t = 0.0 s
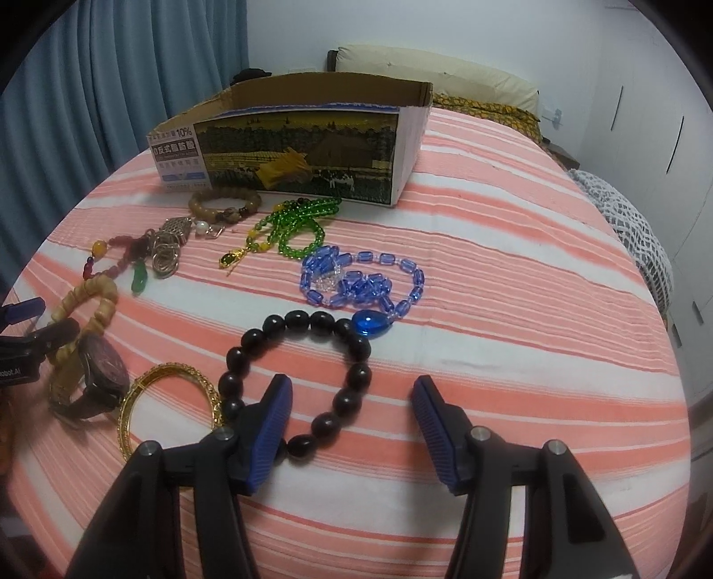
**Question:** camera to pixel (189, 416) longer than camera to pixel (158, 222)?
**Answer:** no

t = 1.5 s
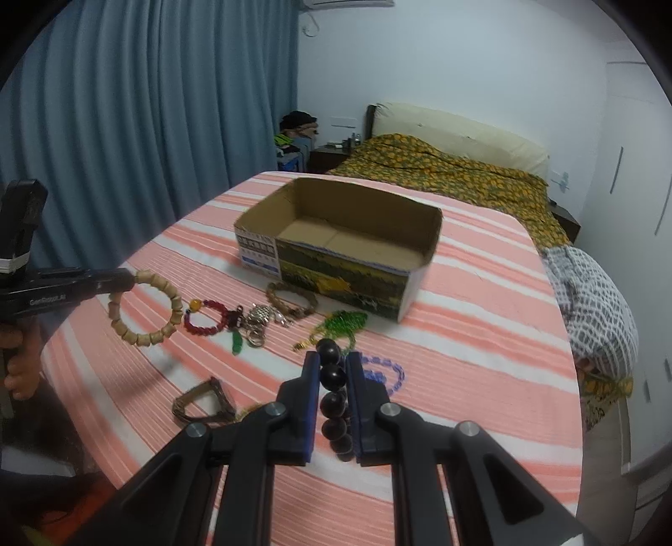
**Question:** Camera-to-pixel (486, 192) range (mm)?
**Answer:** roughly 1559 mm

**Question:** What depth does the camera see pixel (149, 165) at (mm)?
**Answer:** roughly 1052 mm

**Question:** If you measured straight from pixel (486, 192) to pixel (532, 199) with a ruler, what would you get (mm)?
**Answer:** roughly 457 mm

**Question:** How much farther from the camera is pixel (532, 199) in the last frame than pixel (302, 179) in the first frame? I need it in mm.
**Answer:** 1270 mm

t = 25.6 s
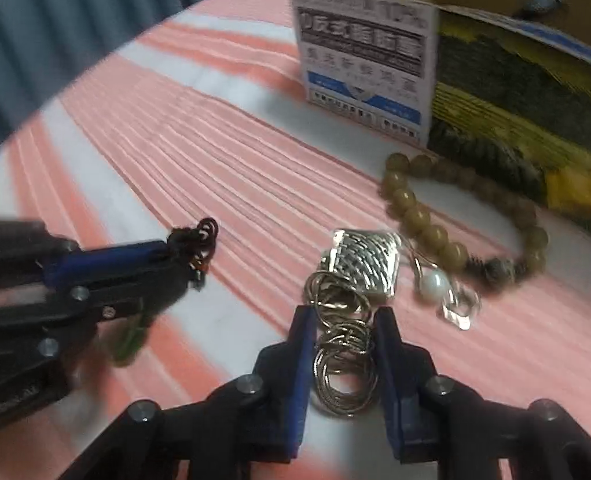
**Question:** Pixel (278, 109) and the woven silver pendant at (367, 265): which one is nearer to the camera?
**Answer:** the woven silver pendant at (367, 265)

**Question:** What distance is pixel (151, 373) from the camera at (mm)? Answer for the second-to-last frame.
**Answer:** roughly 264 mm

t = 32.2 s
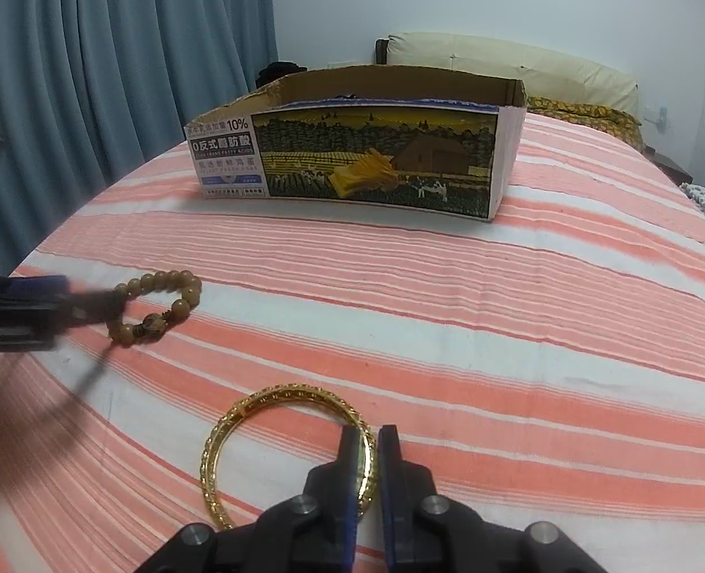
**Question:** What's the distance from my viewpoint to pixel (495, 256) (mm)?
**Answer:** roughly 204 mm

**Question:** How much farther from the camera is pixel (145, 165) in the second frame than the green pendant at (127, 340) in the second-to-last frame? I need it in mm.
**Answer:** 890 mm

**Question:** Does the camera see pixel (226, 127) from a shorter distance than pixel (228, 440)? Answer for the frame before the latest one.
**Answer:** no

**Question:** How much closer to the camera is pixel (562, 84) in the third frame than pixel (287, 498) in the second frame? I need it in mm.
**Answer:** 79 mm

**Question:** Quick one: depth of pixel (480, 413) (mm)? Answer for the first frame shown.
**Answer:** roughly 114 mm

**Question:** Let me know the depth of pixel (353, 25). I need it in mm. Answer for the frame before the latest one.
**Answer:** roughly 150 mm

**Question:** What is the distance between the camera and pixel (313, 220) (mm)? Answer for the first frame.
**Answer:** roughly 195 mm

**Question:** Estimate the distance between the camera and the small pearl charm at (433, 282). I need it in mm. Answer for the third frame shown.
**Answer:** roughly 133 mm

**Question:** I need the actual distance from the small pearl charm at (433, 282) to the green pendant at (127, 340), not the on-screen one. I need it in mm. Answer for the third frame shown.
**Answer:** roughly 135 mm

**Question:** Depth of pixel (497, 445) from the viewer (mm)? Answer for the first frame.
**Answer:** roughly 65 mm

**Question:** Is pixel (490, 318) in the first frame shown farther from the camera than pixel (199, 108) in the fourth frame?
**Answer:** no

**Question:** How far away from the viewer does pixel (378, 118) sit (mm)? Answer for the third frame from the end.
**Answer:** roughly 1922 mm

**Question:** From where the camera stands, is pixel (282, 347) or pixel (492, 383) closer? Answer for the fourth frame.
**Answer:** pixel (492, 383)

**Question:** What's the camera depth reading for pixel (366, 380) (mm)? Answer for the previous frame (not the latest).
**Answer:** roughly 119 mm

